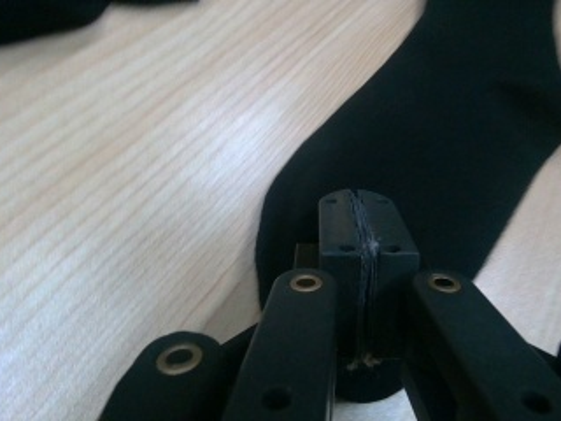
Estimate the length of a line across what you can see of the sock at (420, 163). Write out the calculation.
Actual span ≈ 7.8 cm
Edge pixels: (349, 101), (501, 234)
Apparent span = √((501 − 349)² + (234 − 101)²) = 202 px
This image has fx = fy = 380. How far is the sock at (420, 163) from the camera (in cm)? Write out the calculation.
Distance from the camera = focal length × actual span ÷ apparent span = 380 × 7.8 ÷ 202 = 14.7 cm
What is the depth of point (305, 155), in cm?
13.7
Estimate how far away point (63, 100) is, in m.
0.133
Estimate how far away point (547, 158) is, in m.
0.161
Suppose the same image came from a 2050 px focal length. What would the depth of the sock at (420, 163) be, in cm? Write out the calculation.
Distance from the camera = focal length × actual span ÷ apparent span = 2050 × 7.8 ÷ 202 = 79.2 cm
